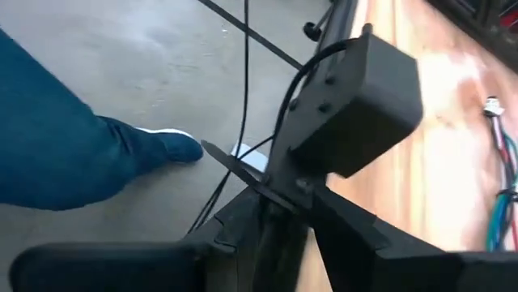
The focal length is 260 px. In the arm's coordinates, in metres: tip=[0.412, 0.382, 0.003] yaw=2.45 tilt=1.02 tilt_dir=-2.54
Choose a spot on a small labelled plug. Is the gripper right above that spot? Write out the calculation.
Small labelled plug: pixel (494, 109)
Spot straight below the gripper: (282, 194)
Gap right in the picture ≈ 0.261 m
Gap up in the picture ≈ 0.143 m
Picture right, in the arm's axes = (cos(yaw), sin(yaw)) = (cos(2.45), sin(2.45)) = (-0.770, 0.638)
Picture up, in the arm's axes = (-sin(yaw), cos(yaw)) = (-0.638, -0.770)
Move = gap right · picture right + gap up · picture up = 0.261 · (-0.770, 0.638) + 0.143 · (-0.638, -0.770) = (-0.292, 0.056) m
Goal = tip + move = (0.412, 0.382) + (-0.292, 0.056) = (0.120, 0.438) m
Distance to move = √((-0.292)² + 0.056²) = 0.297 m
Lined up (within 0.02 m)? 0.297 ≥ 0.02, so no
